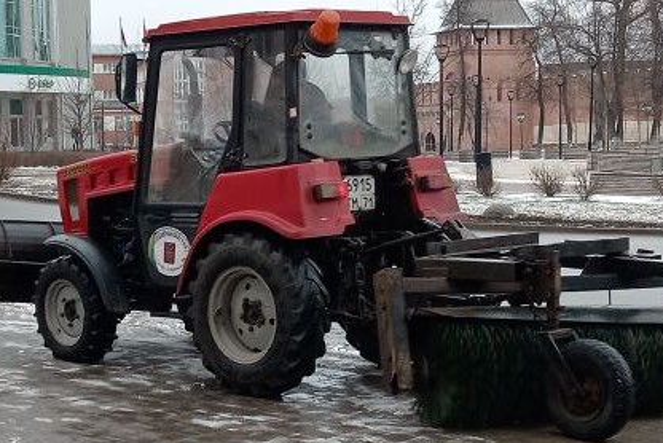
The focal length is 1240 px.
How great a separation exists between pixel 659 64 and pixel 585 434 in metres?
66.9

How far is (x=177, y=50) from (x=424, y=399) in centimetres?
307

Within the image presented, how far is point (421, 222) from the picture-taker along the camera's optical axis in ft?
27.4

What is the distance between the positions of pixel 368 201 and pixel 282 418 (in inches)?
62.1

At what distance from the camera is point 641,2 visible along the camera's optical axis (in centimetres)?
7178

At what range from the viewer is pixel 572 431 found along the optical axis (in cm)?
671

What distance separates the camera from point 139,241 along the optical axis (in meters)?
8.94

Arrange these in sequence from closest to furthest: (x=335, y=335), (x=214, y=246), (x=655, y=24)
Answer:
(x=214, y=246) → (x=335, y=335) → (x=655, y=24)

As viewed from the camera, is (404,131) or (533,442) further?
(404,131)

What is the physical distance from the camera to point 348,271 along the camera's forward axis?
803cm

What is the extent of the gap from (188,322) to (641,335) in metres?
2.98

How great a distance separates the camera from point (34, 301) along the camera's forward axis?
958cm

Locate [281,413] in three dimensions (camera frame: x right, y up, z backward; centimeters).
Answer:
(-31, -118, -756)

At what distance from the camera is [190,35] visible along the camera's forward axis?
27.8 ft

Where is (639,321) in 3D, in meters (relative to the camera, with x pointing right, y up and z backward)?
(1.75, -0.57, -7.13)

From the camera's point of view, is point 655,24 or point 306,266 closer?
point 306,266

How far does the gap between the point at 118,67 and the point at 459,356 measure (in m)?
3.40

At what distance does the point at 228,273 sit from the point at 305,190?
2.59 ft

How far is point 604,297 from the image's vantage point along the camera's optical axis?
12121mm

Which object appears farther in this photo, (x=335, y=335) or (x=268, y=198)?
(x=335, y=335)

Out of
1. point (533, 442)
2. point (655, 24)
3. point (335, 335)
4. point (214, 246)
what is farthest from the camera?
point (655, 24)

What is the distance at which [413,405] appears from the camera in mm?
7612

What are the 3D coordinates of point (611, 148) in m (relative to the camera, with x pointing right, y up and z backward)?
(13.93, 3.61, -62.70)
